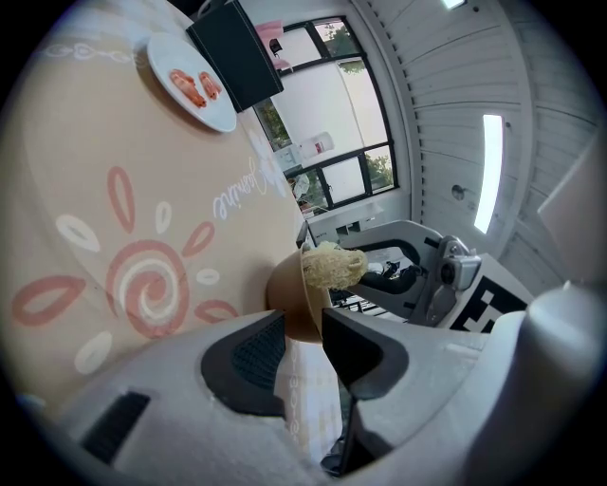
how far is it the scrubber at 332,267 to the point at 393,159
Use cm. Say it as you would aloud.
Three hundred thirty-one centimetres.
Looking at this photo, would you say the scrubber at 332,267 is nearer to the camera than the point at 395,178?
Yes.
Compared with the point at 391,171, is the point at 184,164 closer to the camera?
Yes.
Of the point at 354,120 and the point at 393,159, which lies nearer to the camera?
The point at 354,120.
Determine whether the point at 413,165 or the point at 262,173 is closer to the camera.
The point at 262,173.
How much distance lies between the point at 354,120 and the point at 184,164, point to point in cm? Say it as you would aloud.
Three hundred three centimetres.
